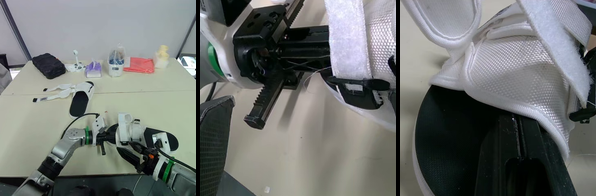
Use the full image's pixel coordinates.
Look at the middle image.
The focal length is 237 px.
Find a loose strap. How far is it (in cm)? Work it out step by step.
Pixel: (343, 13)
Endpoints: (326, 8), (362, 3)
Span in the image = √((362 − 326)² + (8 − 3)²) = 36 px
Real span ≈ 1.6 cm
Depth = focal length × real span ÷ span in the image = 237 × 1.6 ÷ 36 = 10.5 cm
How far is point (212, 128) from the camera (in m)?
0.078
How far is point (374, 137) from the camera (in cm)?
16.0
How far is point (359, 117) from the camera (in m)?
0.174
